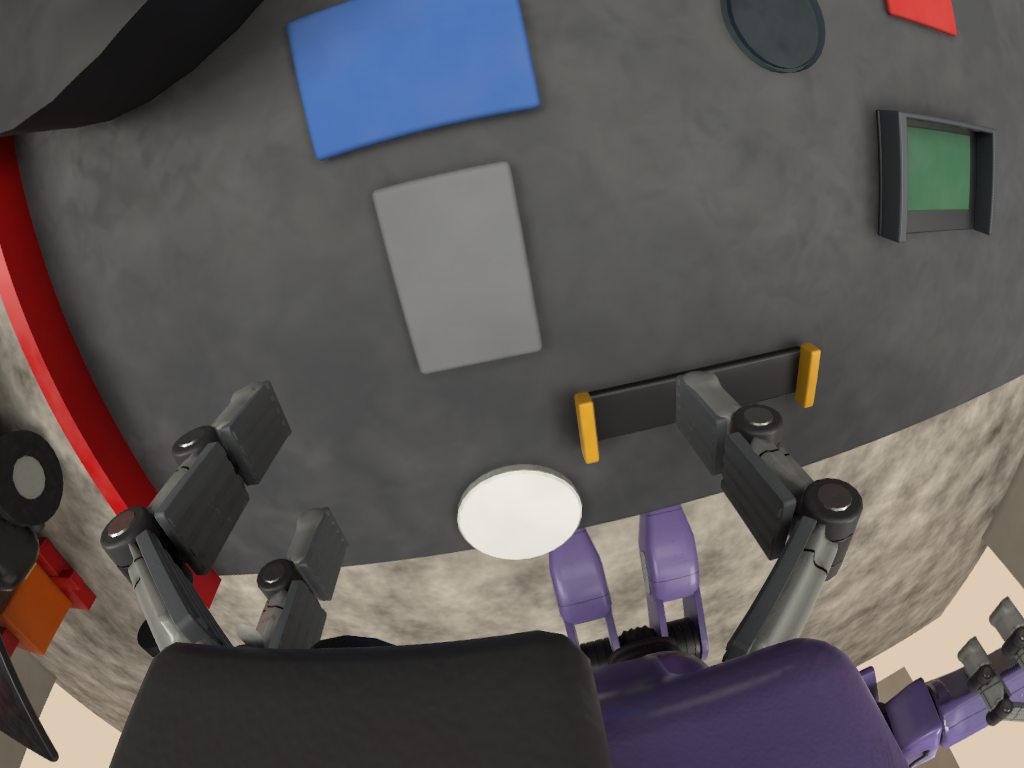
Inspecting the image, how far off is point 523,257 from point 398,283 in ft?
0.245

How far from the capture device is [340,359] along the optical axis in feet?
0.962

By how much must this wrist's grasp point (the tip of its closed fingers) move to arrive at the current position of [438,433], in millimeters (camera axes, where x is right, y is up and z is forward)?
(-44, -17, 173)

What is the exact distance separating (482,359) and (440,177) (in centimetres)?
11.4

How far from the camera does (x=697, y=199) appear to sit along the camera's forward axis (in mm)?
261

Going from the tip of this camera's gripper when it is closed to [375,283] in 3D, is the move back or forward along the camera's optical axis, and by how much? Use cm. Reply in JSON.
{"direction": "forward", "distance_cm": 11.9}

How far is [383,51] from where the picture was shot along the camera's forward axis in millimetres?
201

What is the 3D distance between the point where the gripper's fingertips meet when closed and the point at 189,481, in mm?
92

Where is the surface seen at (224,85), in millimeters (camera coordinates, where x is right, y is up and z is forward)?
(-171, 178, 202)

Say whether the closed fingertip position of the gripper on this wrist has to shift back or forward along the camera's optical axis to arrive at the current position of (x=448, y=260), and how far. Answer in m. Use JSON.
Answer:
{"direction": "forward", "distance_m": 0.109}

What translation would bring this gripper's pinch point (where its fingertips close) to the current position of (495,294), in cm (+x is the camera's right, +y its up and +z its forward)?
(-0.2, 7.1, 12.1)

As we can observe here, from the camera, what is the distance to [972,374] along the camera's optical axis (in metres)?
0.354

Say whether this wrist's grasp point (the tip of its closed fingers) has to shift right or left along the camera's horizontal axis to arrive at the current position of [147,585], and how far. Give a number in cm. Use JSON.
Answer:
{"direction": "left", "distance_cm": 5.6}

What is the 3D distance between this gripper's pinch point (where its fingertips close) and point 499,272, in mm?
142

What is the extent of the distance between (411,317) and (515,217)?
3.37 inches

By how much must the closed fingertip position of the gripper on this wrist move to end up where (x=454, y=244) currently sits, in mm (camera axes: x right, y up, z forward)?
(-25, 98, 105)

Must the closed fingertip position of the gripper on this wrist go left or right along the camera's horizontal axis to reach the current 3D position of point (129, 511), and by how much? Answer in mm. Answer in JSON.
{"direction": "left", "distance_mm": 79}

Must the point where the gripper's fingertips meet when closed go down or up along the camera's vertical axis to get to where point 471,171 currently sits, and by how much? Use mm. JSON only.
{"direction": "up", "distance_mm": 135}

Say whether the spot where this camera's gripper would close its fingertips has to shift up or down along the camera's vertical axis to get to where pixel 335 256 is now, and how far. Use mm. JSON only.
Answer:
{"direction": "up", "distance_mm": 95}

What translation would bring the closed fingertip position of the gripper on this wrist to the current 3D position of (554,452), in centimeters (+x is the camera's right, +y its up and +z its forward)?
(3.9, -3.2, 18.9)
